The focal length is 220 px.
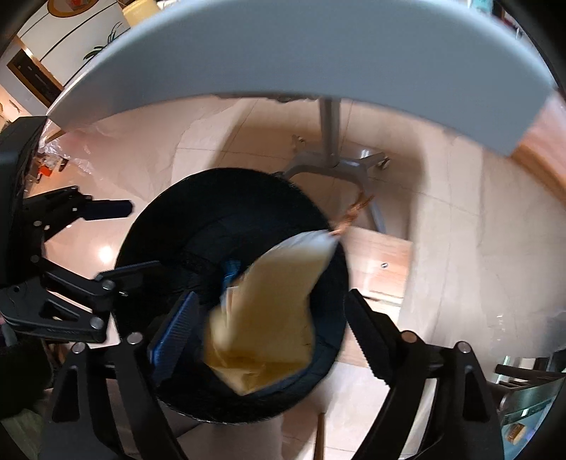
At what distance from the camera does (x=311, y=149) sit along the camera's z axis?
98.0cm

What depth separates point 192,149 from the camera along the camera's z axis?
3.818 feet

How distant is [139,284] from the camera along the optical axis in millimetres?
128

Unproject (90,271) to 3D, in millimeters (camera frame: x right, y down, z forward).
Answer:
(-1236, 226, 1084)

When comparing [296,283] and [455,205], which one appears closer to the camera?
[296,283]

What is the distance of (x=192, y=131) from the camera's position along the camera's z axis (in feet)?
4.008

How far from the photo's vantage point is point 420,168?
2.744 feet

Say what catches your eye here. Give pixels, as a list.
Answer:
- yellow packet (269, 318)

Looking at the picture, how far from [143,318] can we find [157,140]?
40.0cm

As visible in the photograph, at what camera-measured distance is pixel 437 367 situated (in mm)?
54

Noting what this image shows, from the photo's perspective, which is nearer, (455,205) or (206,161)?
(455,205)

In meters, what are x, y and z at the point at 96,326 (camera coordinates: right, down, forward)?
(-0.095, 0.047, 0.081)

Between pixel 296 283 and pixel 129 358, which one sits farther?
pixel 296 283

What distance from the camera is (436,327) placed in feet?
2.060

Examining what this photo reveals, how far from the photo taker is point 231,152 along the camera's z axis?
42.57 inches

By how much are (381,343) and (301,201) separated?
5.14 inches

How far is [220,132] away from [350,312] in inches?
50.94

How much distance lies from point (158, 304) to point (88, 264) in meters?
1.445
